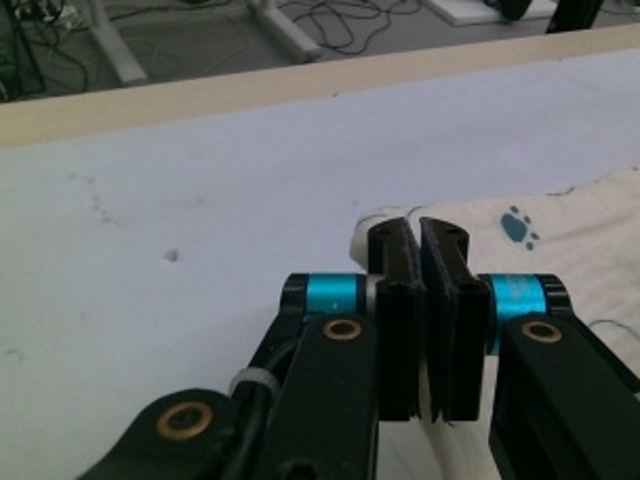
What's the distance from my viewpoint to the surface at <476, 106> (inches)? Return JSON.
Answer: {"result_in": 11.4}
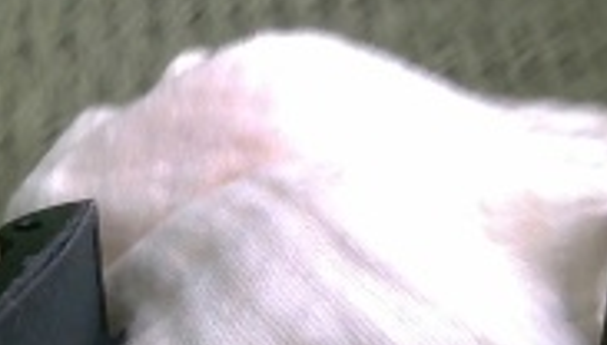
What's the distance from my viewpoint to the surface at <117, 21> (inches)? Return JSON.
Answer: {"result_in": 6.9}
